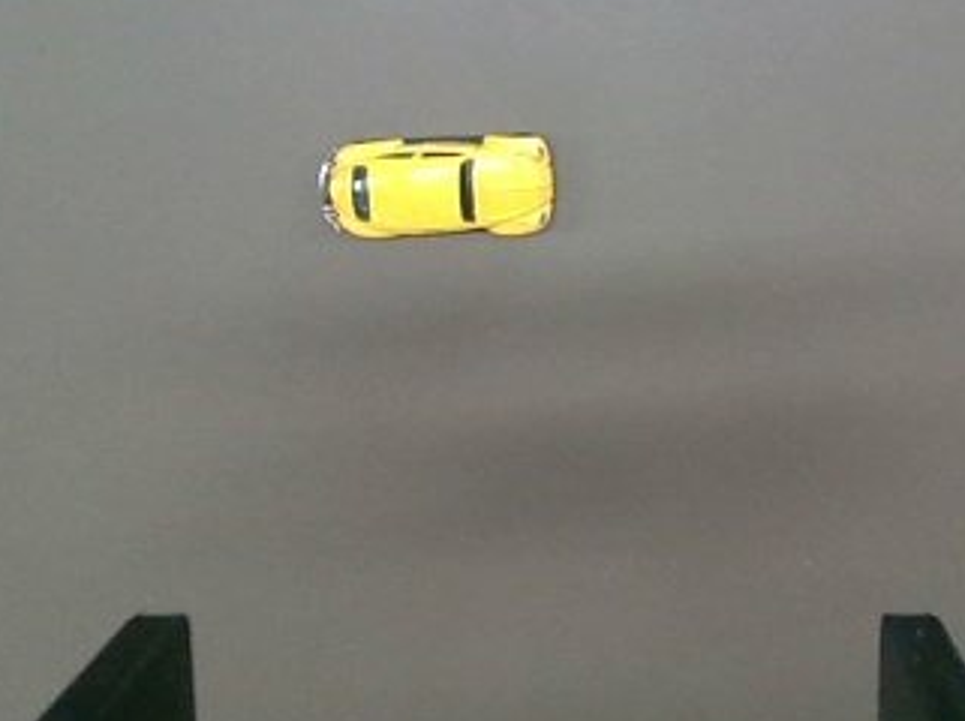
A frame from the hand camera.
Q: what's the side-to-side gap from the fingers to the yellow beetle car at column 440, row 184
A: For the yellow beetle car at column 440, row 184: 7.0 centimetres left.
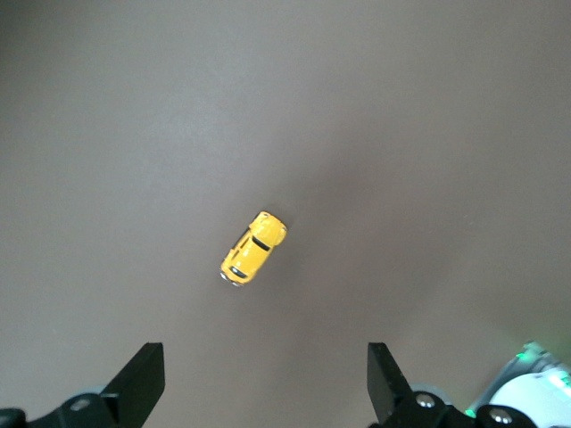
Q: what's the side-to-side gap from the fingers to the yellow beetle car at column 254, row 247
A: For the yellow beetle car at column 254, row 247: 3.4 centimetres left.
